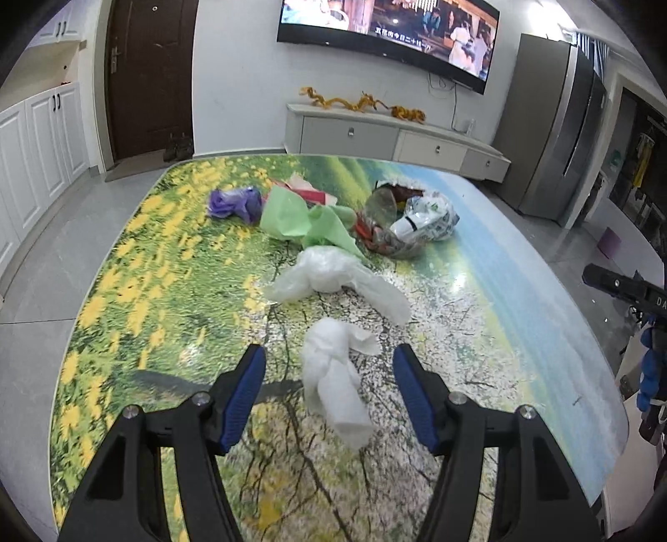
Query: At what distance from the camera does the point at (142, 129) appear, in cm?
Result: 145.0 cm
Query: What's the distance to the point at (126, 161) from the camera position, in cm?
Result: 152.8 cm
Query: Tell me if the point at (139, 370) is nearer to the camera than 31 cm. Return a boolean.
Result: true
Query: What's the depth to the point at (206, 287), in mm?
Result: 189 mm
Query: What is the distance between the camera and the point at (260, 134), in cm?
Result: 140.0 cm
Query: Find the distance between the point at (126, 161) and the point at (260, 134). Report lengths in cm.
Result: 135.7 cm
